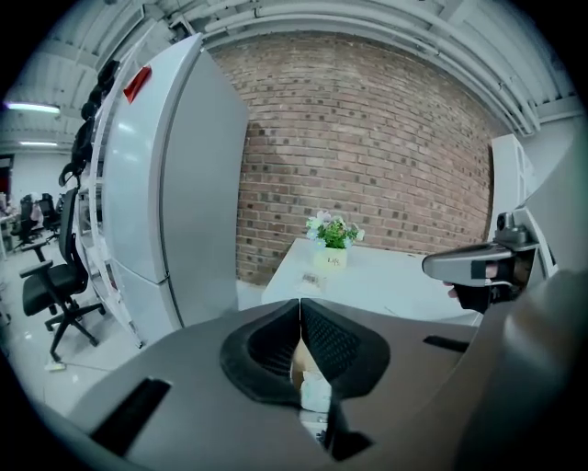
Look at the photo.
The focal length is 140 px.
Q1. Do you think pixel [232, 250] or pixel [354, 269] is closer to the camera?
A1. Comparing pixel [232, 250] and pixel [354, 269], the smaller distance from the camera belongs to pixel [354, 269].

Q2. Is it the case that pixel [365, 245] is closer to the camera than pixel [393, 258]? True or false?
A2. False

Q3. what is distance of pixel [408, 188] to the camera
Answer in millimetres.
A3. Pixel [408, 188] lies at roughly 711 mm from the camera.

